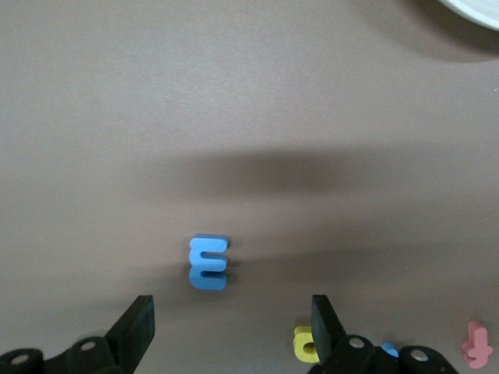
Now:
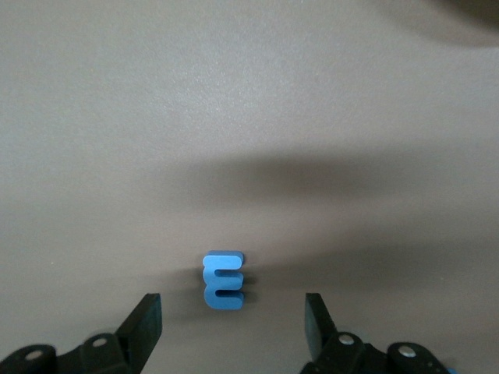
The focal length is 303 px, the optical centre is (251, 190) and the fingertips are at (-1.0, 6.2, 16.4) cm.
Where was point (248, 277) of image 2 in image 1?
[232, 259]
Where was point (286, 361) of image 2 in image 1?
[263, 338]
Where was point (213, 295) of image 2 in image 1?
[198, 276]
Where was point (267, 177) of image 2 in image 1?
[254, 167]
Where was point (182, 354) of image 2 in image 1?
[164, 331]
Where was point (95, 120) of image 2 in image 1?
[91, 102]
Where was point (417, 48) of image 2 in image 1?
[398, 58]
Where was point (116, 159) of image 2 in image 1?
[110, 141]
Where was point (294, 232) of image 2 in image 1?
[277, 220]
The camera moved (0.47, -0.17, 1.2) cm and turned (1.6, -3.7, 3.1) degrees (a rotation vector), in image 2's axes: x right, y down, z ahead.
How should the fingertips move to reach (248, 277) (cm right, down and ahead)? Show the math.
In image 1: (232, 259)
Lens distortion: small
Without the rotation = (232, 259) rotated by (-1.6, 3.7, -3.1) degrees = (256, 268)
Parallax in y = 268 - 277 = -9 px, too small to triangulate
Estimated depth ≈ 19.1 cm
Right of the camera = (x - centre x) * depth / focal length = (248 - 251) * 19.1 / 303 = -0.2 cm
Down from the camera = (y - centre y) * depth / focal length = (277 - 190) * 19.1 / 303 = 5.5 cm
From the fingertips = (right, down, depth) - fingertips = (-0.2, 5.5, 19.1) - (-1.0, 6.2, 16.4) = (0.8, -0.7, 2.7) cm
Would closing now pinch that exact spot? no
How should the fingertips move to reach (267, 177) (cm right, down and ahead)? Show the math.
In image 1: (254, 167)
Lens distortion: small
Without the rotation = (254, 167) rotated by (-1.6, 3.7, -3.1) degrees = (273, 175)
Parallax in x = 273 - 267 = 6 px, too small to triangulate
Estimated depth ≈ 17.8 cm
Right of the camera = (x - centre x) * depth / focal length = (267 - 251) * 17.8 / 303 = 0.9 cm
Down from the camera = (y - centre y) * depth / focal length = (177 - 190) * 17.8 / 303 = -0.8 cm
From the fingertips = (right, down, depth) - fingertips = (0.9, -0.8, 17.8) - (-1.0, 6.2, 16.4) = (1.9, -7.0, 1.4) cm
Would closing now pinch that exact spot? no
